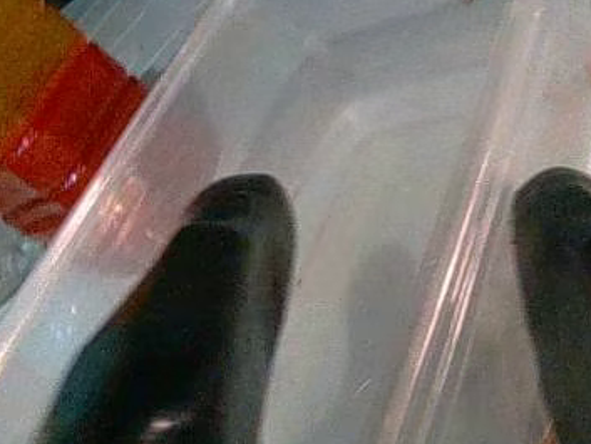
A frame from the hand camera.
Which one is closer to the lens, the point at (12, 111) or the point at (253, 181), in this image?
The point at (253, 181).
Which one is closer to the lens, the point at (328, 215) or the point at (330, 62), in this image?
The point at (328, 215).
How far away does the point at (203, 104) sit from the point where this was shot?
19.1cm.
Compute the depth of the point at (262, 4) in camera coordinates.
19.6cm.
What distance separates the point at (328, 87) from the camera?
20.6cm.
